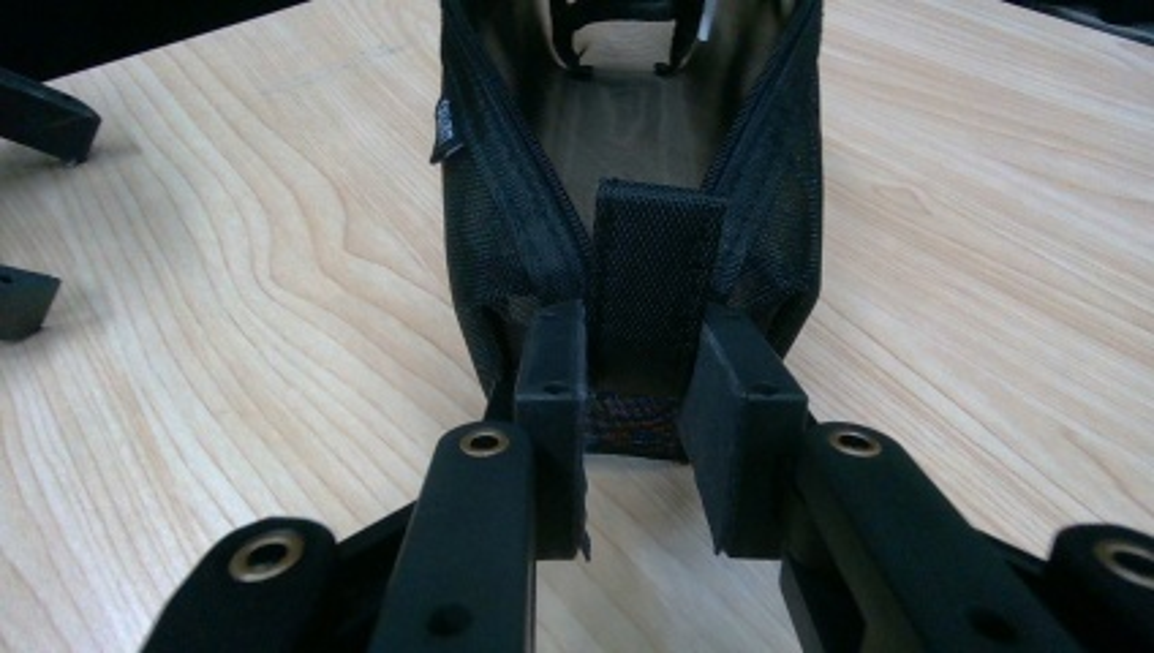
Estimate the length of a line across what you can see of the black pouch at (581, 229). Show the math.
Physical size: about 6.7 cm
Opposite edges: (447, 229), (820, 229)
Apparent size = 820 - 447 = 373 px
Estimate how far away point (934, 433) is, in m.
0.153
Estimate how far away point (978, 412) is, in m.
0.157
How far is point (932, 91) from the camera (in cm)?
26.1
